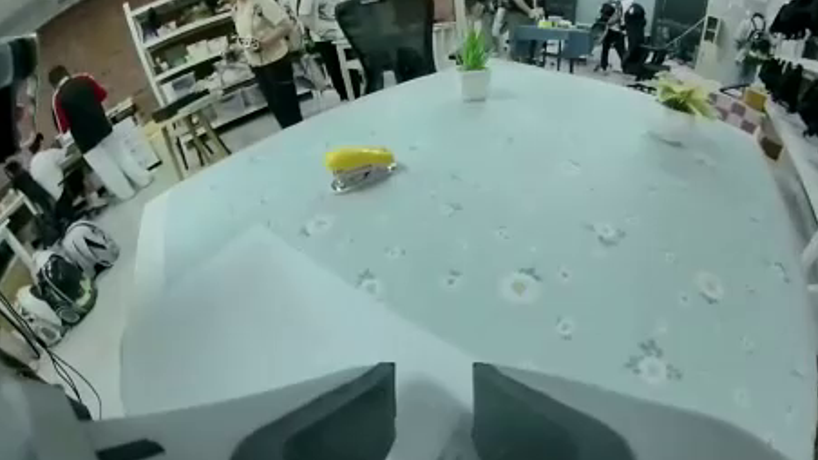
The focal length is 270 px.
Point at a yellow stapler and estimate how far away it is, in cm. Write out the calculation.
Location: (357, 167)
Opposite edges: (331, 172), (393, 158)
Size in the image = sqrt((393 - 331)^2 + (172 - 158)^2) = 64 px
Real size ≈ 5.7 cm
Depth = focal length * real size / size in the image = 270 * 5.7 / 64 = 24.0 cm
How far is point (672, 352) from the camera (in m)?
0.11
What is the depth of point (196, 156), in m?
2.42
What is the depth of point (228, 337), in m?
0.13
